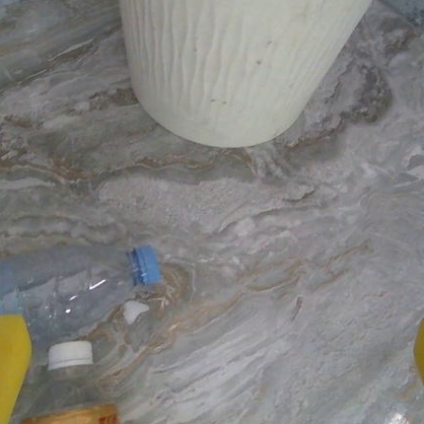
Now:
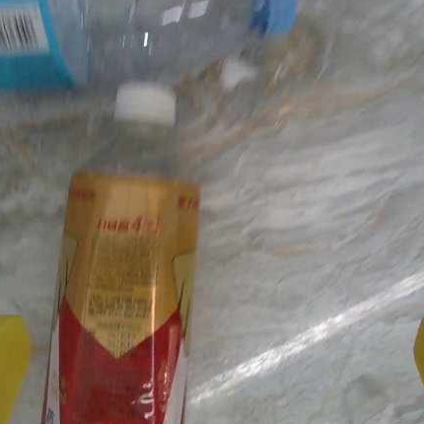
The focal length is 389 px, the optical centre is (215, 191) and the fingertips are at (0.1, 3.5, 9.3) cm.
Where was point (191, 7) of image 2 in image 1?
[92, 282]
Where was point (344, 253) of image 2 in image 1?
out of view
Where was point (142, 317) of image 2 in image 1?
out of view
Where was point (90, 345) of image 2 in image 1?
out of view
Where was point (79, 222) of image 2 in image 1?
out of view
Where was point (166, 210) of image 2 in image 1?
out of view
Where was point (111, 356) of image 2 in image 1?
out of view
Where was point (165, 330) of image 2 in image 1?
out of view
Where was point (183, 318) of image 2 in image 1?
out of view
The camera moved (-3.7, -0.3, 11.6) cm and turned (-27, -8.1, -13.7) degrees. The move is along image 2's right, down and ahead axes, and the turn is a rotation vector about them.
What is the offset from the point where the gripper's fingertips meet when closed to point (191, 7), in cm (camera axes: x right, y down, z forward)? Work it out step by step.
Same point in image 1: (92, 282)
Lens distortion: small
With the camera's turn undone = (92, 282) rotated by (27, 8.1, 13.7) degrees = (154, 72)
Parallax in y = 72 - 7 = 65 px
Pixels from centre = 72 - 191 = -119 px
Depth = (focal length × move down - pixels from centre × move ahead) / parallax = (389 × (-0.3) - (-119) × 11.6) / 65 = (-116.7 - (-1380.4)) / 65 = 1263.7 / 65 = 19.4 cm
Right of the camera = (x - centre x) × depth / focal length = (191 - 215) × 19.4 / 389 = -1.2 cm
Down from the camera = (y - centre y) × depth / focal length = (7 - 191) × 19.4 / 389 = -9.2 cm
Offset = (right, down, depth) - fingertips = (-1.2, -9.2, 19.4) - (0.1, 3.5, 9.3) = (-1.3, -12.7, 10.1) cm
Between the fingers? no
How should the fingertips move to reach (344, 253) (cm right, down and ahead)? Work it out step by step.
Same point in image 1: out of view, so can't triangulate
Depth ≈ 24.0 cm
Right of the camera = (x - centre x) × depth / focal length = (344 - 215) × 24.0 / 389 = 8.0 cm
Down from the camera = (y - centre y) × depth / focal length = (253 - 191) × 24.0 / 389 = 3.8 cm
Offset = (right, down, depth) - fingertips = (8.0, 3.8, 24.0) - (0.1, 3.5, 9.3) = (7.9, 0.3, 14.7) cm
Between the fingers? no
